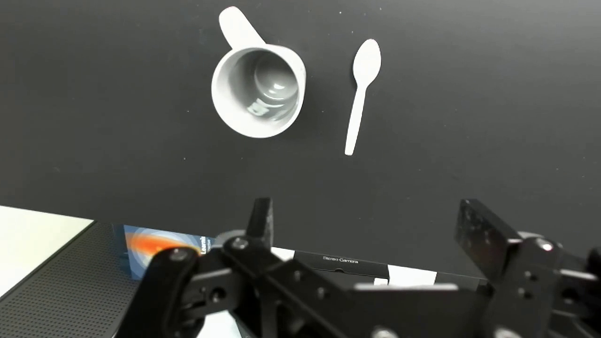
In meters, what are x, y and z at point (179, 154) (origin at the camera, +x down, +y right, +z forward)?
(-0.023, -0.175, 0.489)

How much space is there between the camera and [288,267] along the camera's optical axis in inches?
3.76

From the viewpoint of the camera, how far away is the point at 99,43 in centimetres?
43.9

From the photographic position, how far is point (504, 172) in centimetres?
45.8

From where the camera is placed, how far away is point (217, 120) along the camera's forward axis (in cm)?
46.4

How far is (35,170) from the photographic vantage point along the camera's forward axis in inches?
20.49

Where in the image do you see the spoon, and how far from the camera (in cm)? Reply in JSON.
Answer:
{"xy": [366, 68], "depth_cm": 41.8}

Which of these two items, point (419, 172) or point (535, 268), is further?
point (419, 172)

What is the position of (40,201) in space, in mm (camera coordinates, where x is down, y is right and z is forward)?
(48, -411, 542)

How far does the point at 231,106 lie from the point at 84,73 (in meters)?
0.251

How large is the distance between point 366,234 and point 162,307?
0.452 m

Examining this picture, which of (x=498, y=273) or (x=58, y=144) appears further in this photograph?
(x=58, y=144)

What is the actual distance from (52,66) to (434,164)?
1.717 feet

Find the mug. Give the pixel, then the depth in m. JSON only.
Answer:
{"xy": [254, 130], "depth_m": 0.335}

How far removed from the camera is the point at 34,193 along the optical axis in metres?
0.536

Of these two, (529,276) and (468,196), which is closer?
(529,276)

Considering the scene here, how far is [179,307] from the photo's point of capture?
3.45 inches

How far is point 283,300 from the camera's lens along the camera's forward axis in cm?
8.8

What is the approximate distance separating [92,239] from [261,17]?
99.5 centimetres
